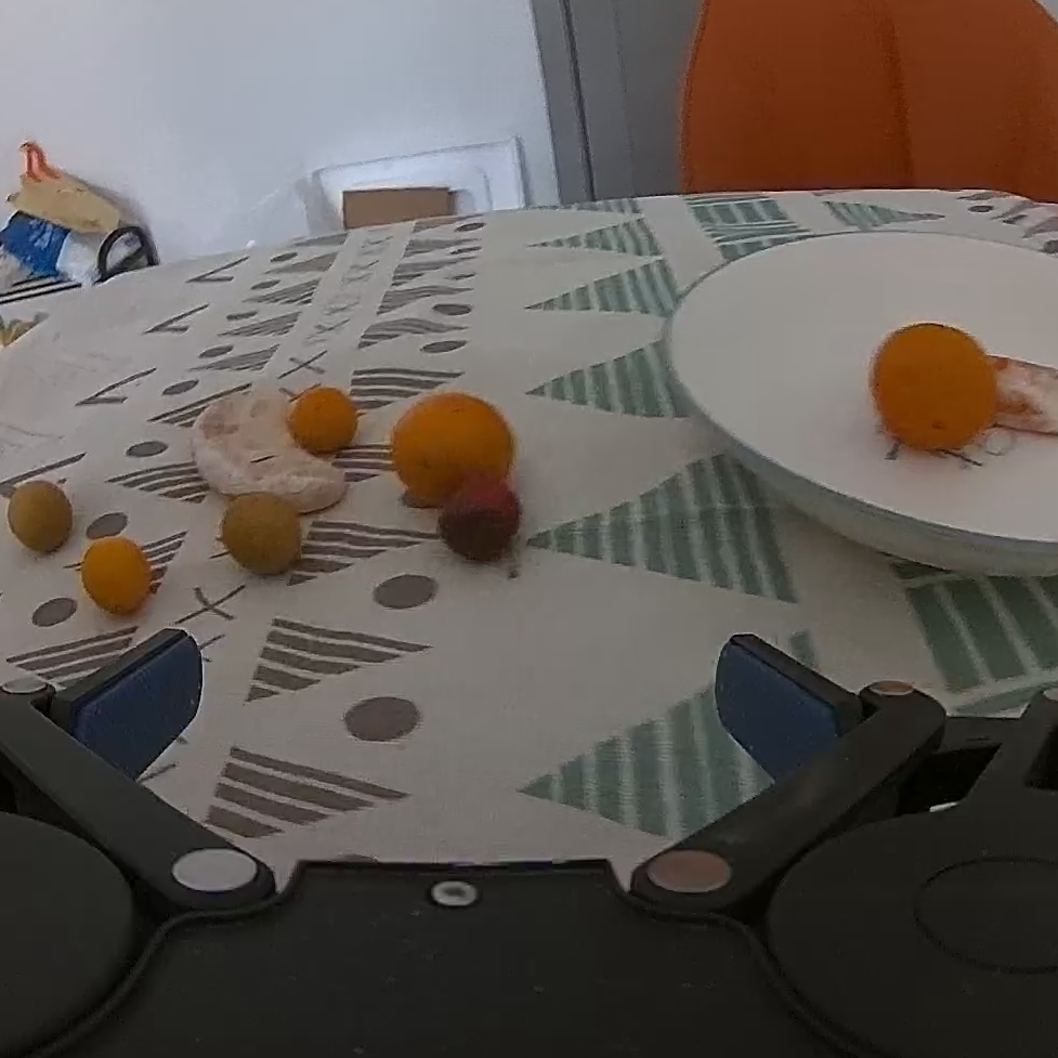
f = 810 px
### Which is closer: the white plate, the small dark red fruit at pixel (482, 518)?
A) the small dark red fruit
B) the white plate
A

